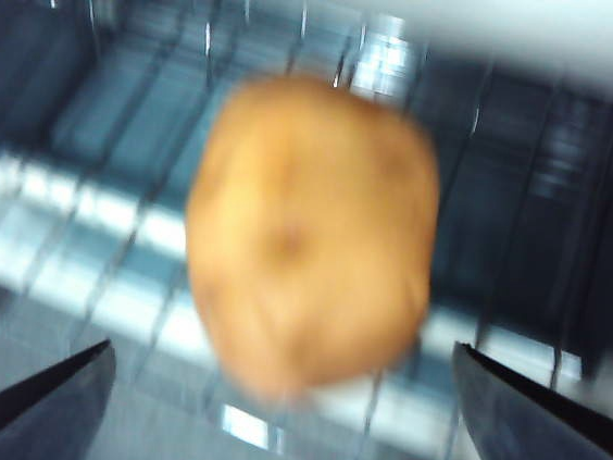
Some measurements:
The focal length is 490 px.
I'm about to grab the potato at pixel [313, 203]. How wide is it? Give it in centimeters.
Maybe 5.9 centimeters.
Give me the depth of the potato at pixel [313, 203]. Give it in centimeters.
Estimated at 10.7 centimeters.
